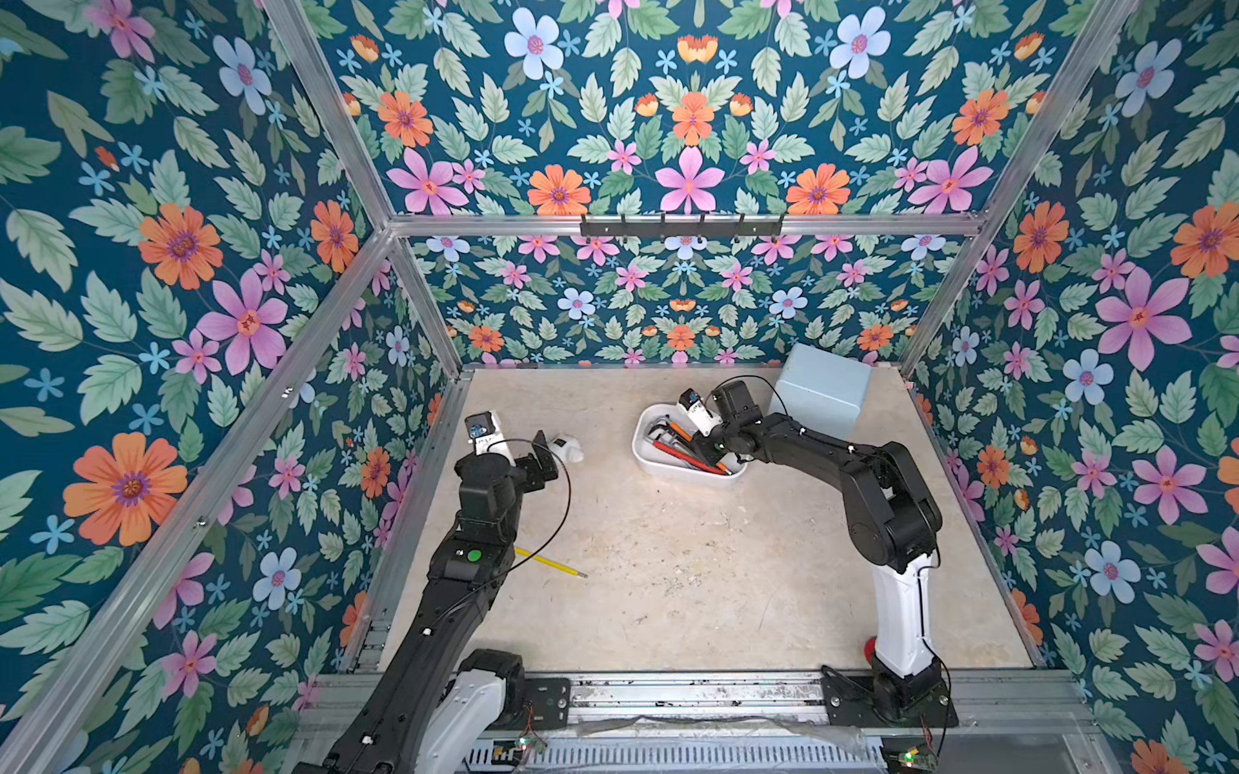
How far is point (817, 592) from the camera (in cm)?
87.3
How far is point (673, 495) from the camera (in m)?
0.990
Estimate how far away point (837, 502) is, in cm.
98.6
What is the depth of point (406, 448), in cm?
106.7
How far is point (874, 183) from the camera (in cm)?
90.3
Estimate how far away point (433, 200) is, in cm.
92.3
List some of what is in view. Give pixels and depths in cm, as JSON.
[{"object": "yellow hex key", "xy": [523, 553], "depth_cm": 91.3}, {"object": "black hook rail", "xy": [634, 225], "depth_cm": 93.4}, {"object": "small white figurine", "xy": [566, 446], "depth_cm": 102.8}]
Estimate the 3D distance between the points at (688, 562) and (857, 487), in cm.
43.8
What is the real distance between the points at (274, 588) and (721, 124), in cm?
103.0
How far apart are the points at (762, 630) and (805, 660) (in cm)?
8.2
